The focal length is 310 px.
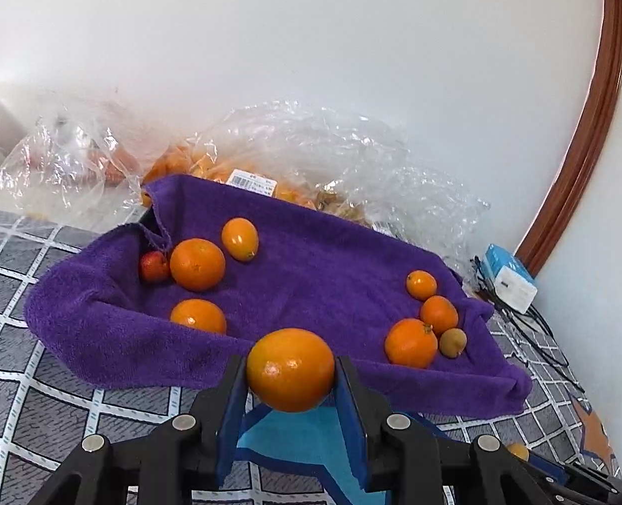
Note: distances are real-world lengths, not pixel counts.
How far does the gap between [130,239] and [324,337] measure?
153mm

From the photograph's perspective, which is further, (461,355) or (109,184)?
(461,355)

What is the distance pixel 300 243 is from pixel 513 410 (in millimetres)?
284

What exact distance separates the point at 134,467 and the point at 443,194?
47.1 cm

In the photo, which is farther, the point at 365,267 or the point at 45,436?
the point at 365,267

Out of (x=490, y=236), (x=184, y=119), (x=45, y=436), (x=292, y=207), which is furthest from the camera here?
(x=490, y=236)

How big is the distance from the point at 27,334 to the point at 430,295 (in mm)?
358

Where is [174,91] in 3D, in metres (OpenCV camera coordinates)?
(-0.193, -0.242, 0.375)

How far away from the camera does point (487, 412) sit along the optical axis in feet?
0.68

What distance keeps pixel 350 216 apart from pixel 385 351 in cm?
19.7

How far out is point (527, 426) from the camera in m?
0.21

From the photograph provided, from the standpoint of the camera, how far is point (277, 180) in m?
0.37

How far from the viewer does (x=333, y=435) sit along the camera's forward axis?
0.16m

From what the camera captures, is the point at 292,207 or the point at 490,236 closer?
the point at 292,207

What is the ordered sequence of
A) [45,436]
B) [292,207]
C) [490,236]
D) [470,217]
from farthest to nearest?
1. [490,236]
2. [470,217]
3. [292,207]
4. [45,436]

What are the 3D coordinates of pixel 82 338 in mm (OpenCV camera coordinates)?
(-105, 37, 109)

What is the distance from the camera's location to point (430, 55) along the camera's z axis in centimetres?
39.9

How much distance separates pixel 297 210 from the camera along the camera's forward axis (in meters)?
0.33

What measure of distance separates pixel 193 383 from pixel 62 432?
0.258 ft

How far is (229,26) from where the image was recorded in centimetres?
34.1

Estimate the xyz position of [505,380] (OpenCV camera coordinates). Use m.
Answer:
(0.165, 0.100, 0.203)

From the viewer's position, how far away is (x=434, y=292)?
1.046ft

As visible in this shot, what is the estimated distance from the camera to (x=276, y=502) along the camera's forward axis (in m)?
0.11
